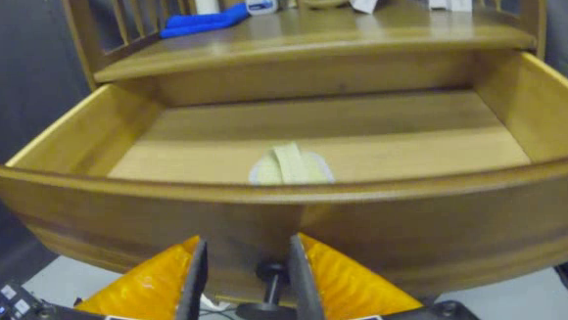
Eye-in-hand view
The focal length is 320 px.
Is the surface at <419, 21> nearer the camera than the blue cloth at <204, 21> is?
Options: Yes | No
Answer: Yes
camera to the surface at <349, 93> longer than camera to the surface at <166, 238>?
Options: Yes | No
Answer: Yes
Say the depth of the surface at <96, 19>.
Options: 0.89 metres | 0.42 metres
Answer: 0.89 metres
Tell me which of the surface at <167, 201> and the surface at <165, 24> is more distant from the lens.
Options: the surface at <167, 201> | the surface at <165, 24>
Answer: the surface at <165, 24>
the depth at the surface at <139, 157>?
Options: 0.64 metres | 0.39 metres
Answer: 0.39 metres
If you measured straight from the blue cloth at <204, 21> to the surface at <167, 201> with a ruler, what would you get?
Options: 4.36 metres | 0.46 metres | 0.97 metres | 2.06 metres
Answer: 0.46 metres
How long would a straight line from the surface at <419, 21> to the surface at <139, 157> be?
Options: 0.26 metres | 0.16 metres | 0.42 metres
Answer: 0.42 metres
